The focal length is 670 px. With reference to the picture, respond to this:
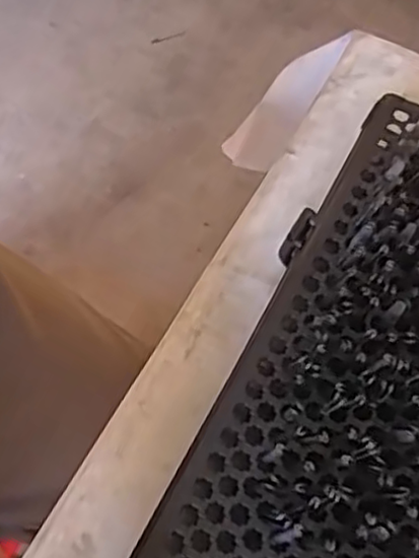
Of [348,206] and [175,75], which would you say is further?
[175,75]

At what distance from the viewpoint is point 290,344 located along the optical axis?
318mm

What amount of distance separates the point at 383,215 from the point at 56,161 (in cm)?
84.3

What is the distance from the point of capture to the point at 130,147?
110.7cm

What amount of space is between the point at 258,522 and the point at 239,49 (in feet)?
3.632

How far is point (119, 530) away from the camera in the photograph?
337mm

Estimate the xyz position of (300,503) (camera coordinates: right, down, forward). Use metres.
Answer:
(0.035, 0.090, 0.295)

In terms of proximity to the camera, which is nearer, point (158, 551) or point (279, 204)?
point (158, 551)

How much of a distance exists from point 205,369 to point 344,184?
0.402 ft

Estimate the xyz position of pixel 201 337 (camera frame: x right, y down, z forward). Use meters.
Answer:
(-0.006, 0.031, 0.378)

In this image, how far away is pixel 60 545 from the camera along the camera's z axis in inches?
13.12

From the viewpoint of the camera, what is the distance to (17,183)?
1.065 metres

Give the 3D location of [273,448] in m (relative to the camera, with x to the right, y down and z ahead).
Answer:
(0.025, 0.070, 0.301)

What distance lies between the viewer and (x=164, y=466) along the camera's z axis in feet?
1.144

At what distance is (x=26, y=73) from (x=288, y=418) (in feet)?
3.363

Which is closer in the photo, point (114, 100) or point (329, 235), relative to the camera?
point (329, 235)

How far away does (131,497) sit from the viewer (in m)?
0.344

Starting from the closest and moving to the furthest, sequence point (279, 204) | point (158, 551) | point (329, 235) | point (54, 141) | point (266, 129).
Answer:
point (158, 551) < point (329, 235) < point (279, 204) < point (266, 129) < point (54, 141)

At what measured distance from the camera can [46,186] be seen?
1072 mm

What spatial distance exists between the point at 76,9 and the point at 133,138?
1.043ft

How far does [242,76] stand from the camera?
1217 millimetres

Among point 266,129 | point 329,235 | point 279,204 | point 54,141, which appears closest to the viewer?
point 329,235

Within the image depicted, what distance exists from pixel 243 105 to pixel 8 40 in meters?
0.464
